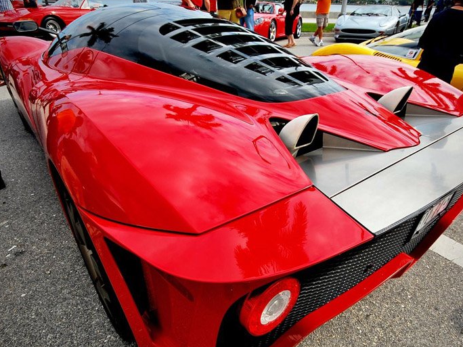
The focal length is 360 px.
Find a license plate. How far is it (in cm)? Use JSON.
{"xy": [433, 213], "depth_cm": 142.2}
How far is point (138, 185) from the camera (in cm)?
102.3
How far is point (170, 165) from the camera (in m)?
1.06
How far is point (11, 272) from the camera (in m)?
1.83
